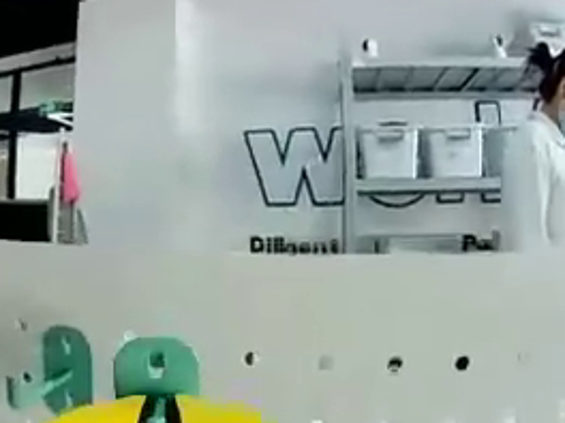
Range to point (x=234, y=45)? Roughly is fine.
2.7 m.
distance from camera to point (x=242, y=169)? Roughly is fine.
2.7 m.
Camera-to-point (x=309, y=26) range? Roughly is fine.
2.6 m.
